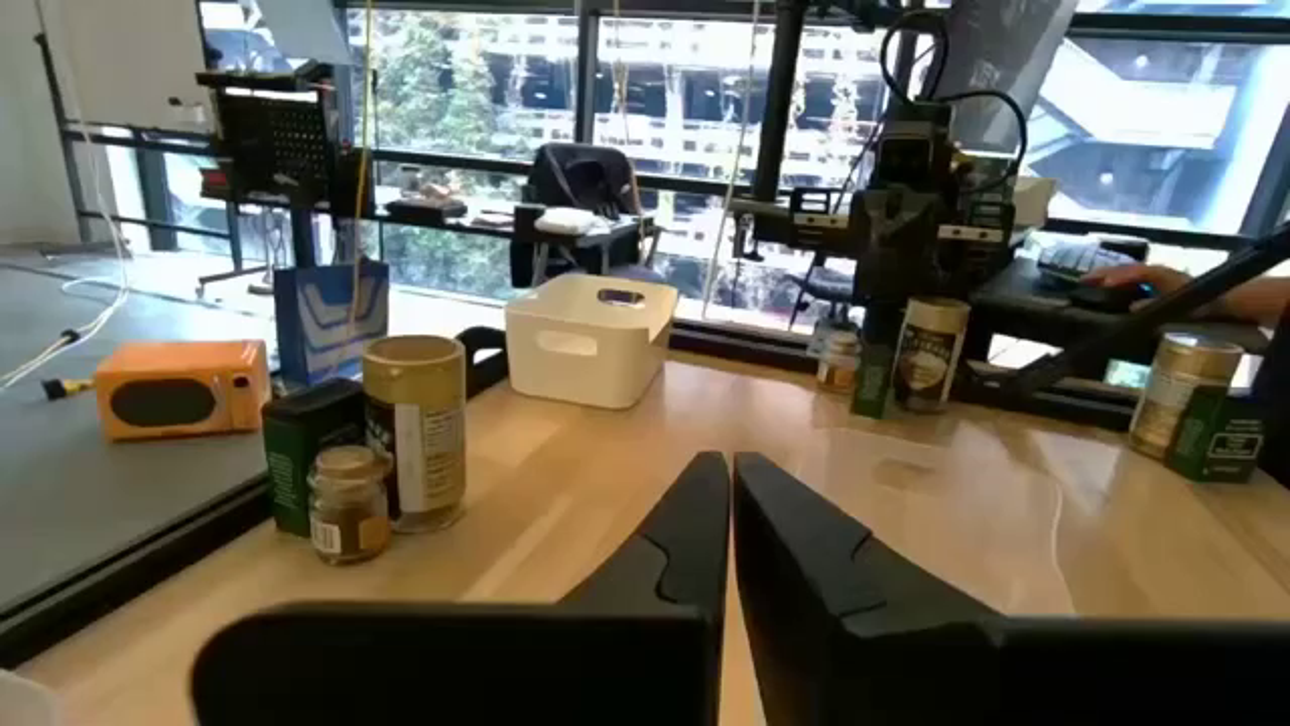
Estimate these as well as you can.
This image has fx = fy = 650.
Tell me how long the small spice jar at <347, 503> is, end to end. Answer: 6.4cm
